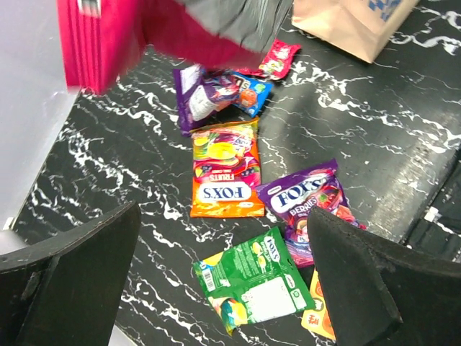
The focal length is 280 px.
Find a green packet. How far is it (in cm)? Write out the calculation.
Position in the image: (252, 285)
Endpoints: (211, 304), (296, 266)
Span in pixels = sqrt((296 - 211)^2 + (304 - 266)^2) = 93 px
Physical span ≈ 15.9 cm
Distance from the camera = focal length * physical span / span in pixels = 280 * 15.9 / 93 = 47.9 cm
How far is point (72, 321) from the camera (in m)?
0.085
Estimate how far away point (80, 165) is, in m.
0.627
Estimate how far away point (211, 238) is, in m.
0.519
